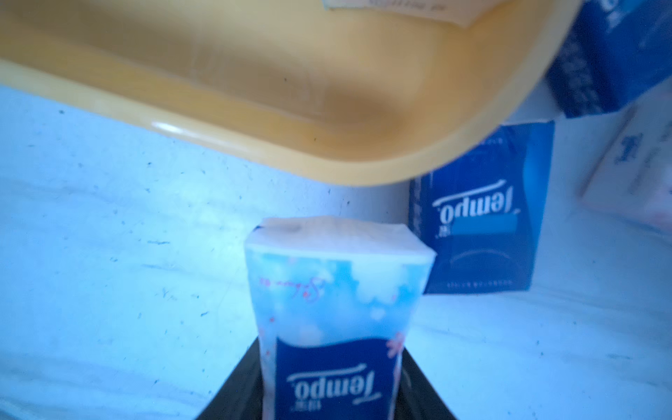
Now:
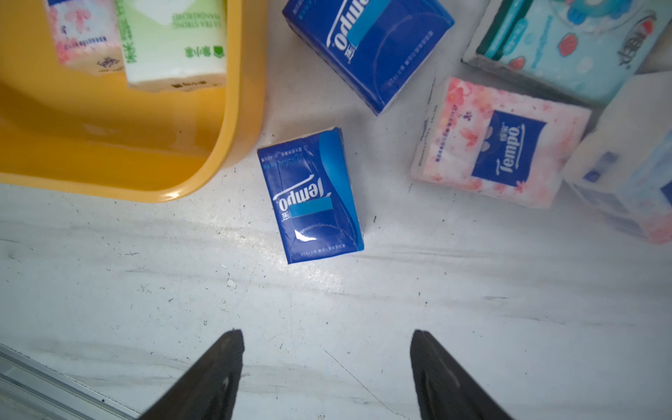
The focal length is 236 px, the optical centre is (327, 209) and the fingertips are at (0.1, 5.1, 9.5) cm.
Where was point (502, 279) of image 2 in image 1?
[632, 337]
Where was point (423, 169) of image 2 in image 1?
[646, 201]
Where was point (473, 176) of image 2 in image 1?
out of view
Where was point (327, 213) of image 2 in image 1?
[504, 237]
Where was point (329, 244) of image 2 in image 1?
[490, 277]
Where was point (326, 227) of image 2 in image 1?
[496, 255]
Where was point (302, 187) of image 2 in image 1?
[484, 194]
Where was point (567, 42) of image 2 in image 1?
out of view
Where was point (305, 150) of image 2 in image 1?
[507, 144]
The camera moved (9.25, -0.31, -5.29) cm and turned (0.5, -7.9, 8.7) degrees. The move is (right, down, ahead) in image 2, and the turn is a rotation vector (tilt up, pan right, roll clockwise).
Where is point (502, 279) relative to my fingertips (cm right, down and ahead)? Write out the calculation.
Match in image 1: (632, 337)
Lens distortion: small
Without the rotation = (632, 337) rotated by (-0.5, 7.9, -8.7) degrees = (763, 308)
Disparity in x = 763 - 502 = 261 px
Pixels from centre = 763 - 327 = 436 px
Depth = (focal length * move right - pixels from centre * move ahead) / disparity = (236 * 9.25 - 436 * (-5.29)) / 261 = (2183 - (-2306.44)) / 261 = 4489.44 / 261 = 17.2 cm
Right of the camera ~ 12.8 cm
Down from the camera ~ 4.8 cm
Offset = (right, down, depth) - fingertips = (12.8, 4.8, 17.2) - (0.1, 5.1, 9.5) = (12.7, -0.3, 7.7) cm
Between the fingers? no
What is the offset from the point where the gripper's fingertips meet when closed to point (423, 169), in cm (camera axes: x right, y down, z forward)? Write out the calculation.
Match in image 1: (646, 201)
Lens distortion: small
Without the rotation = (646, 201) rotated by (-0.5, 7.9, -8.7) degrees = (753, 139)
Disparity in x = 753 - 423 = 330 px
Pixels from centre = 753 - 327 = 426 px
Depth = (focal length * move right - pixels from centre * move ahead) / disparity = (236 * 9.25 - 426 * (-5.29)) / 330 = (2183 - (-2253.54)) / 330 = 4436.54 / 330 = 13.4 cm
Right of the camera ~ 5.4 cm
Down from the camera ~ -2.1 cm
Offset = (right, down, depth) - fingertips = (5.4, -2.1, 13.4) - (0.1, 5.1, 9.5) = (5.3, -7.2, 3.9) cm
Between the fingers? no
